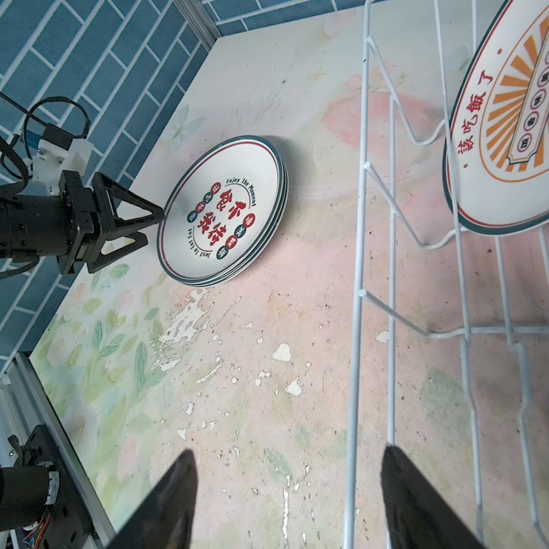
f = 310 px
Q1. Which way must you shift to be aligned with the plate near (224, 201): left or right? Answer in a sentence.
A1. To bring the tool in line with the plate near (224, 201), nudge it left.

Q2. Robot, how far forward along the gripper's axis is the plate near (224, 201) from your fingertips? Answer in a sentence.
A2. Only counting the approach direction, the plate near (224, 201) is forward of the fingertip plane by 0.365m.

